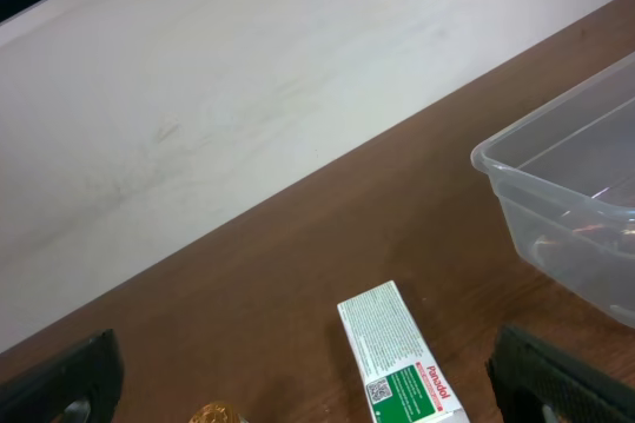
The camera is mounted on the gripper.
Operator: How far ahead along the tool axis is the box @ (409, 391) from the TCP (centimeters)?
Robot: Approximately 8.8 cm.
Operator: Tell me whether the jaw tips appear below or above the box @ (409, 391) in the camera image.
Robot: Above.
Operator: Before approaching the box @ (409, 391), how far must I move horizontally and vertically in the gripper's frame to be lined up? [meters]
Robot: 0.061 m right and 0.126 m down.
